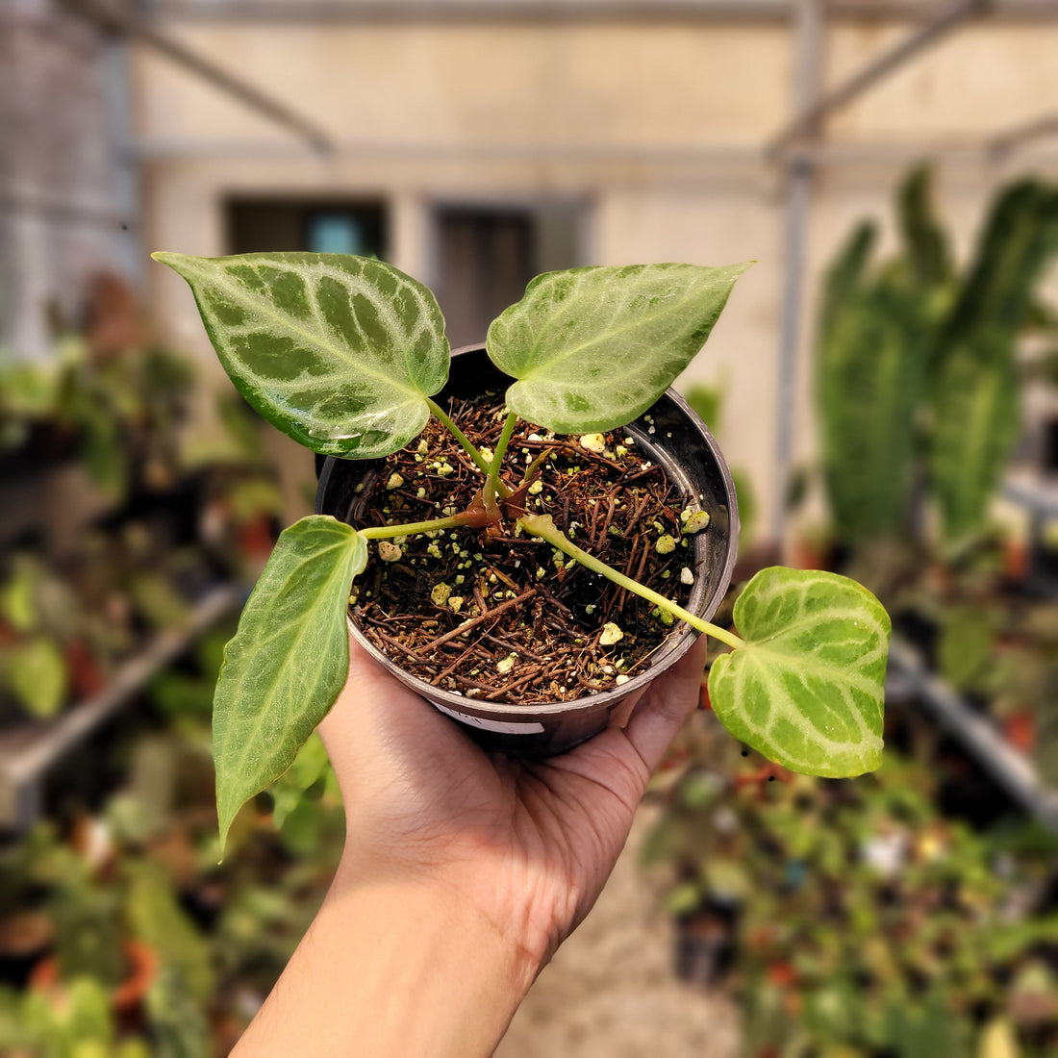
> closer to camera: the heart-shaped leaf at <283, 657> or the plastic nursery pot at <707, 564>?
That's the heart-shaped leaf.
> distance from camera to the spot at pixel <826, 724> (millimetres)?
The spot at pixel <826, 724> sits about 254 millimetres away.
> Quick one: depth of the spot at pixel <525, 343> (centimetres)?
It's 25.9 centimetres away.
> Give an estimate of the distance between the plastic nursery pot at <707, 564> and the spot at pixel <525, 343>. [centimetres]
Approximately 7.8 centimetres.
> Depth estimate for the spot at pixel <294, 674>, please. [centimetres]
23.5 centimetres.
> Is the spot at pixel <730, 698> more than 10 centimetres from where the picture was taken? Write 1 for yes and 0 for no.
1
